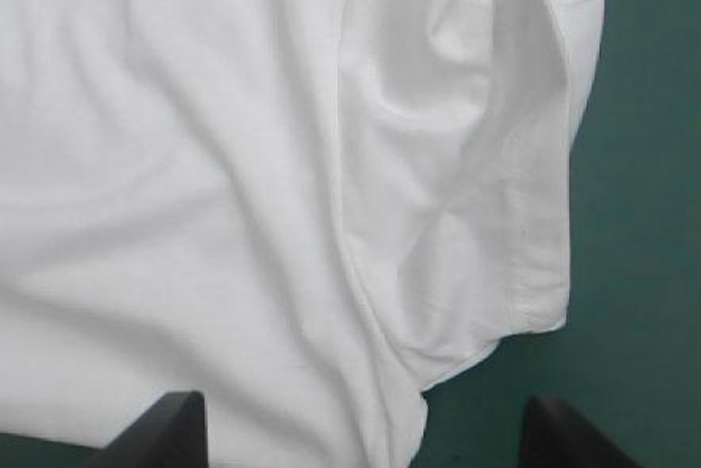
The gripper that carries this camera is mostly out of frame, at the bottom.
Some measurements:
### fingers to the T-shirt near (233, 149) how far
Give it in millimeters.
207 mm away.

